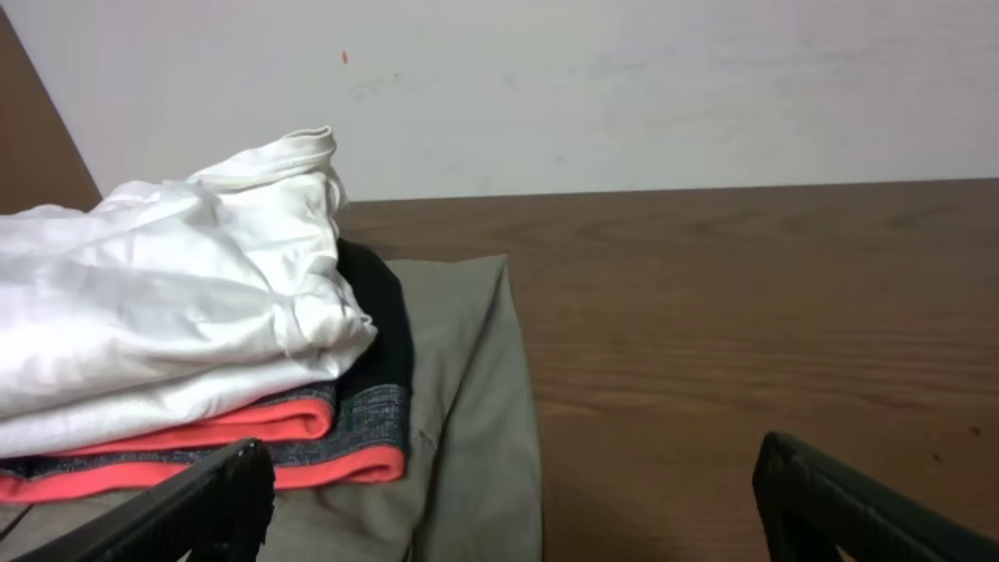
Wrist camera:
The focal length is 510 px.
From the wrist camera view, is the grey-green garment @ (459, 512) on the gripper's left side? yep
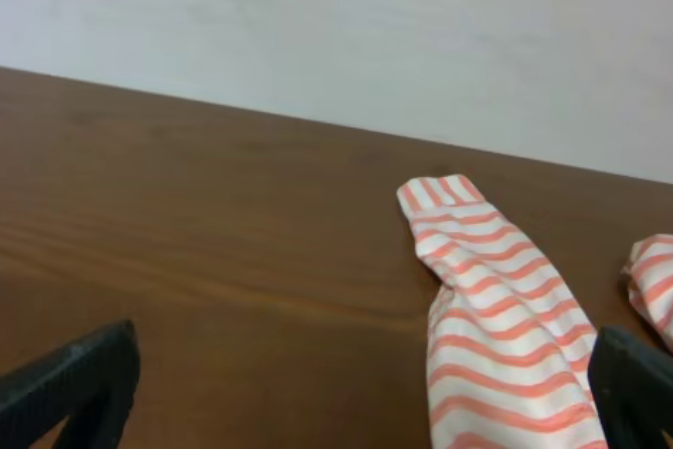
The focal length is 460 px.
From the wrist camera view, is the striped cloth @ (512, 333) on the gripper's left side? nope
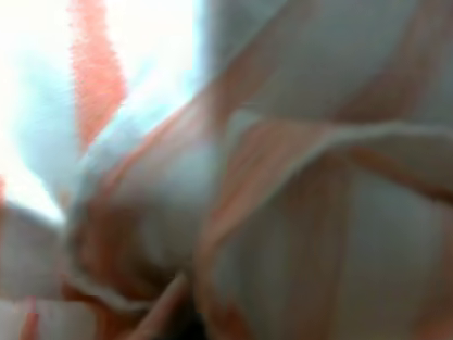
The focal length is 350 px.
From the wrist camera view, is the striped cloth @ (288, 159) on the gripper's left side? nope
